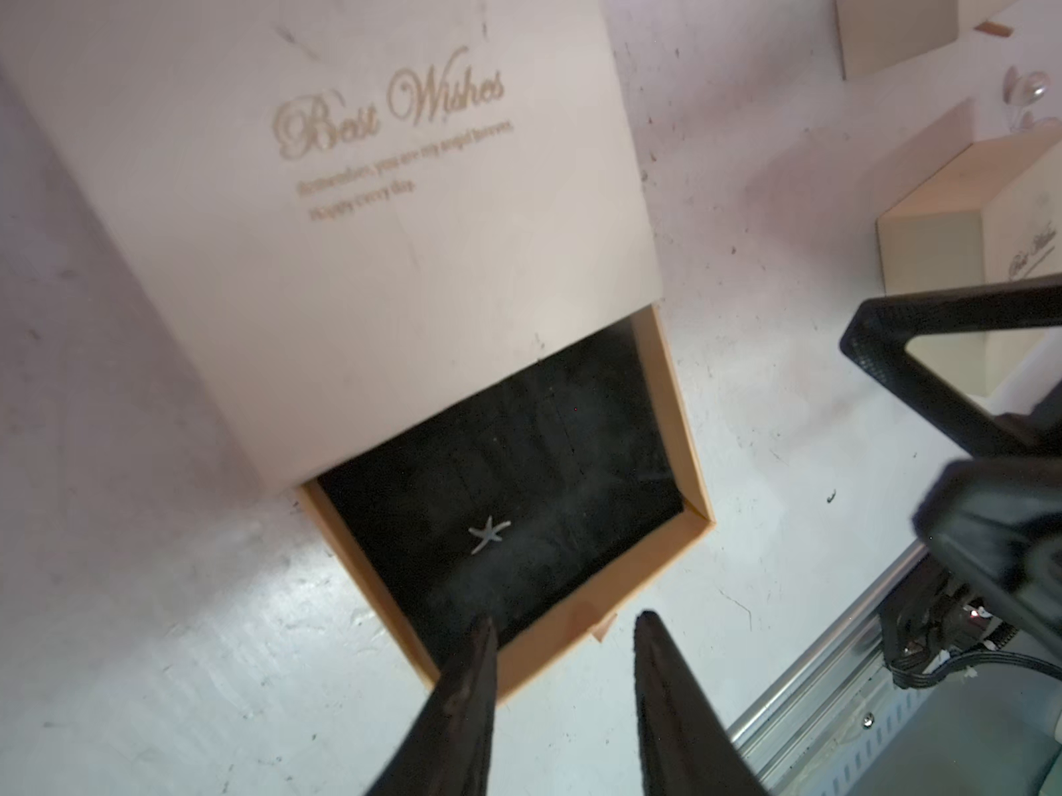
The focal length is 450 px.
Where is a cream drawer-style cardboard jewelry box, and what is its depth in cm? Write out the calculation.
Position in the image: (358, 184)
Edge pixels: (198, 372), (621, 104)
Apparent size = sqrt((621 - 198)**2 + (372 - 104)**2) = 501 px
Physical size ~ 9.2 cm
Depth = focal length * physical size / apparent size = 450 * 9.2 / 501 = 8.3 cm
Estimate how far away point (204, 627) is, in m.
0.109
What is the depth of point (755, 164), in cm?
15.6
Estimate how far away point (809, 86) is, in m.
0.159
